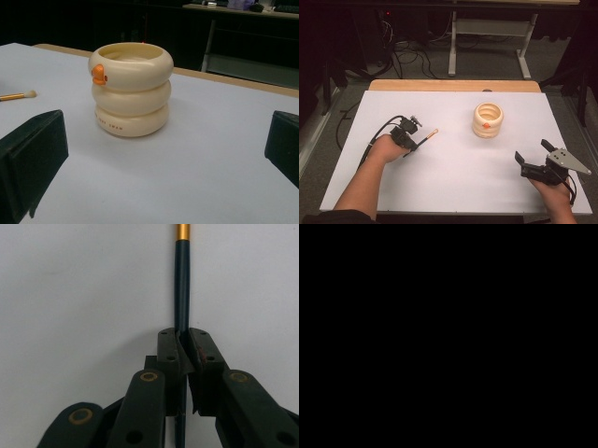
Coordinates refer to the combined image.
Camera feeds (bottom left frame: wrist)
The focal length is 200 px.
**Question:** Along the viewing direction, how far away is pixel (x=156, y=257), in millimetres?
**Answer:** 110

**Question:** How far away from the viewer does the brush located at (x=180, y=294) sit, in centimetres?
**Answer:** 10.5

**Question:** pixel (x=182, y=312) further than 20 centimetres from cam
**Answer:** no

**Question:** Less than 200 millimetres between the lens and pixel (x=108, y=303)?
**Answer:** yes

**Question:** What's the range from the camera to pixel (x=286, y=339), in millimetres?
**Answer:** 111

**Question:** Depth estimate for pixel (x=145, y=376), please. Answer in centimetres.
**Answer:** 7.0

